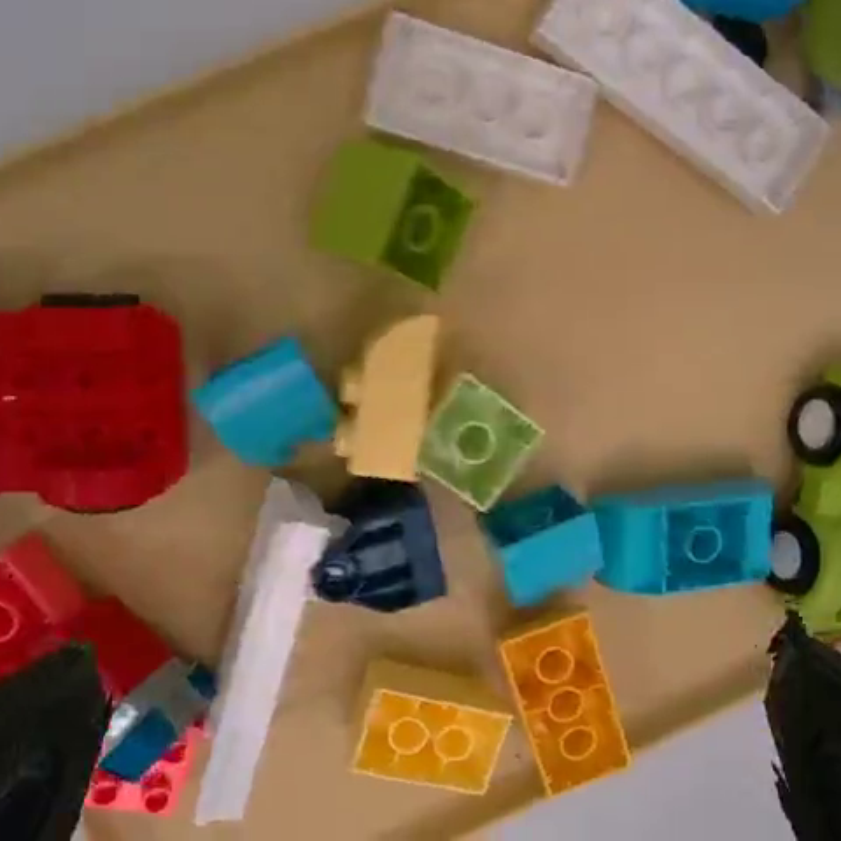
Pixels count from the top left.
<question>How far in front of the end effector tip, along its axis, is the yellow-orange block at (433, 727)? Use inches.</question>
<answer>3.6 in.</answer>
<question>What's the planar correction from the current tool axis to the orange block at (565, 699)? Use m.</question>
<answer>Right by 0.044 m; down by 0.116 m.</answer>
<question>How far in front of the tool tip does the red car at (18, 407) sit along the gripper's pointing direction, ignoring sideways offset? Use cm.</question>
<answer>9.8 cm.</answer>
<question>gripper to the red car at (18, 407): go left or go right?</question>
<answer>Left.</answer>
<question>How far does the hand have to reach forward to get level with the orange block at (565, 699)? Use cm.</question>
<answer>10.1 cm.</answer>
